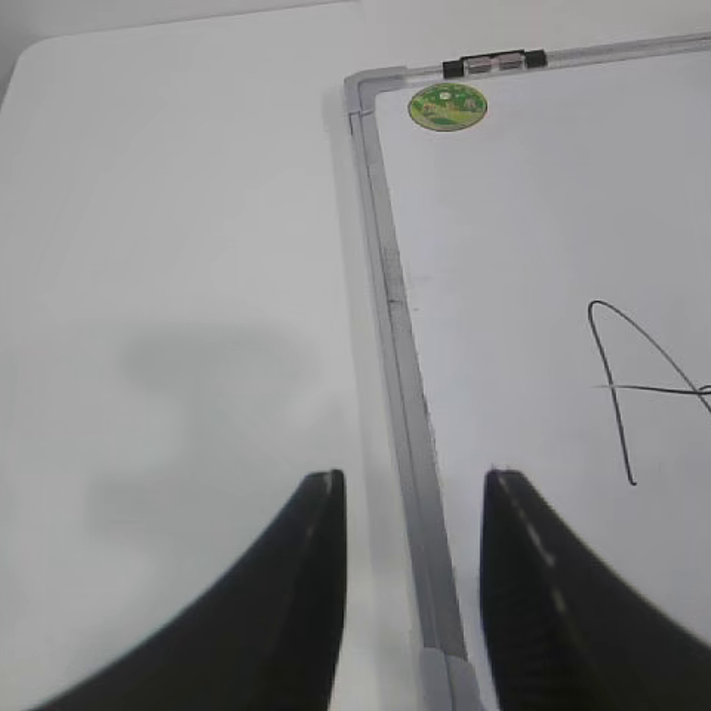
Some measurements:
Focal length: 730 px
in-plane offset from the tool axis to the grey frame strip located at column 451, row 689 - right 1.7 cm, down 16.6 cm
the grey frame strip located at column 451, row 689 along-axis offset from the fingertips - 12.6 cm
